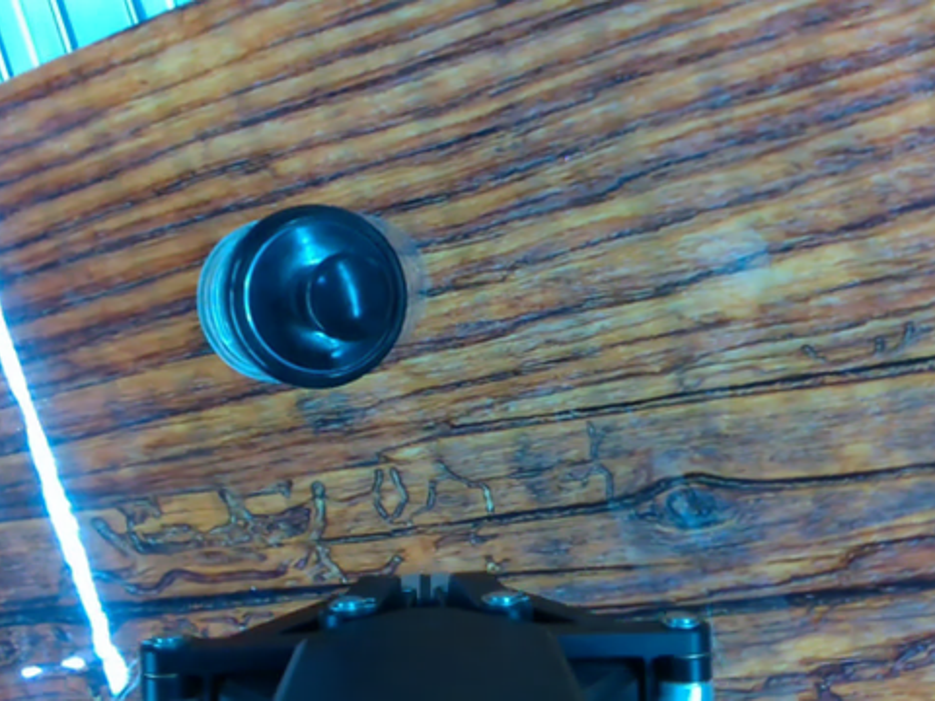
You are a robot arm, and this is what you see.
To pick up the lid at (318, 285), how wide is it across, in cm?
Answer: Approximately 6.1 centimetres.
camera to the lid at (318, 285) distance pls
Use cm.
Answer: Approximately 26.8 centimetres.
